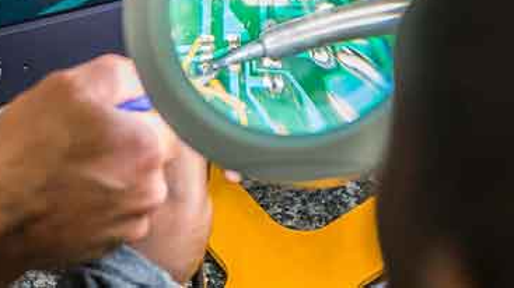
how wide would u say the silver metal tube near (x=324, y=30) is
0.3 inches.
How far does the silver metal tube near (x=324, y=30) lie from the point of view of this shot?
15.3 inches.
